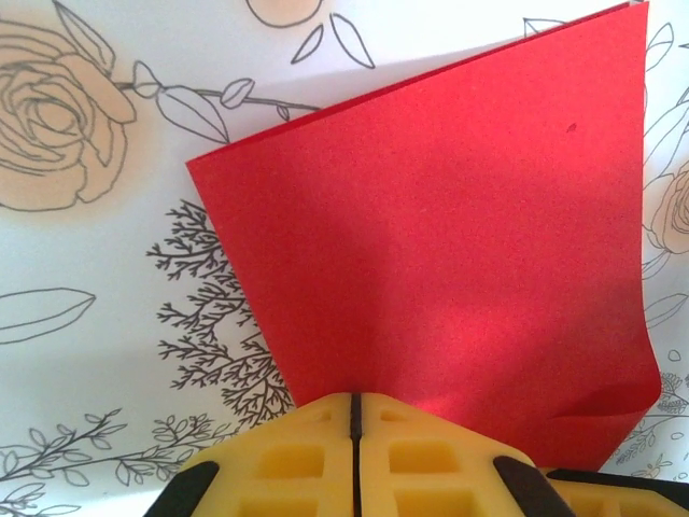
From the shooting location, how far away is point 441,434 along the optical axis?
0.070m

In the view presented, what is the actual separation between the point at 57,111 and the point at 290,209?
3.7cm

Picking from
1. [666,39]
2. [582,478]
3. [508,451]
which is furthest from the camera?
[582,478]

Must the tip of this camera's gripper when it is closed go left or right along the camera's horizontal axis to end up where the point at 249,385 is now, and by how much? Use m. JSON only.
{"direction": "left", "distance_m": 0.022}

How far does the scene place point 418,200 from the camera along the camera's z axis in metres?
0.082

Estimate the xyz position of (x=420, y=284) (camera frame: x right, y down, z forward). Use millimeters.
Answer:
(15, 5, 89)

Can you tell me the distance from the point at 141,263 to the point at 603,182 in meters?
0.100

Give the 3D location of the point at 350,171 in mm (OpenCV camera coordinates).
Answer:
(0, -16, 76)

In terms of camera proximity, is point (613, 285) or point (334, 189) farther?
point (613, 285)

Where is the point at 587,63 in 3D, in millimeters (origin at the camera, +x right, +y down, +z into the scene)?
(49, -41, 86)

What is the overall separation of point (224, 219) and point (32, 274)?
0.031m

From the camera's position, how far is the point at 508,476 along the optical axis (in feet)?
0.191

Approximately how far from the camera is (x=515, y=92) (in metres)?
0.082

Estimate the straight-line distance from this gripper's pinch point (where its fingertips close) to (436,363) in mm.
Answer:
22

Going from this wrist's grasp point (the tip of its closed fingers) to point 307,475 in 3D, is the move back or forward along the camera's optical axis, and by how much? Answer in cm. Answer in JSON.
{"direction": "back", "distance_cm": 2.3}

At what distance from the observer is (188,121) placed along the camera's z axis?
6.6 centimetres

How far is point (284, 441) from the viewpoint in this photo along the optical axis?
70mm

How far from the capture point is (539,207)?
0.094 meters

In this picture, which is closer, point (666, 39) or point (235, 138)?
point (235, 138)

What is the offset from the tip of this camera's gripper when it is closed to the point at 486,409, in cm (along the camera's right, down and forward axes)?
(3.4, 0.5, 1.5)

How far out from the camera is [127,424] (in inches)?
3.10

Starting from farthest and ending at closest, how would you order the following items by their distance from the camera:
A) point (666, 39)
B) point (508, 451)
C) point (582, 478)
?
point (582, 478)
point (666, 39)
point (508, 451)

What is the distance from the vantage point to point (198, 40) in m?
0.063

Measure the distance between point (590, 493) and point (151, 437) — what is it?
11.0 cm

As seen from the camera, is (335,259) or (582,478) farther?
(582,478)

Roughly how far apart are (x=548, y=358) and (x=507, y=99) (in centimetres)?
6.8

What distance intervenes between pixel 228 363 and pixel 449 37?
7.4cm
